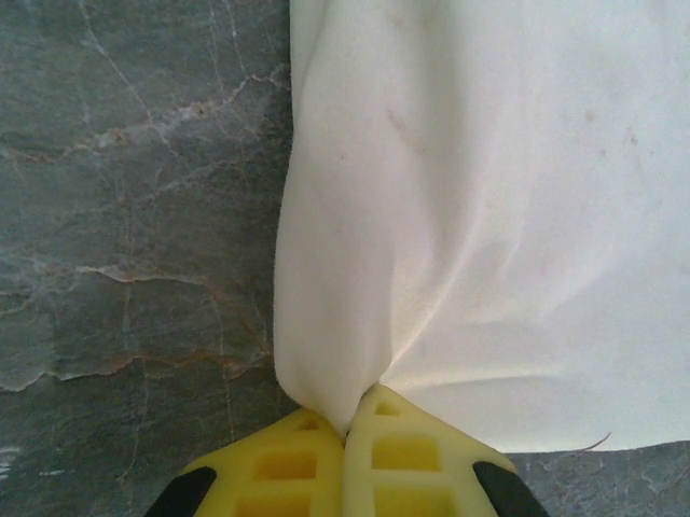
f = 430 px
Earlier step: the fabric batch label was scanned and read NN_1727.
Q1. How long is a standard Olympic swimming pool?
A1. A standard Olympic swimming pool is 50 metres long.

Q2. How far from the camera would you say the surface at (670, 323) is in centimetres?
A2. 13.3 cm

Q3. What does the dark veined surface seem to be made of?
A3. Stone, or something stone-like

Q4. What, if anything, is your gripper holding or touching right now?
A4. The edge of a white cloth

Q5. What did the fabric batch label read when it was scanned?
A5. NN_1727

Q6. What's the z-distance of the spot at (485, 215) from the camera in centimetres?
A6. 10.2 cm

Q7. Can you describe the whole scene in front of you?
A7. A creased white cloth with a few faint marks lies on a dark grey-green surface with pale and brownish veins. Two yellow gripper fingers with openings in them reach in from the bottom and meet at the cloth's lower edge.

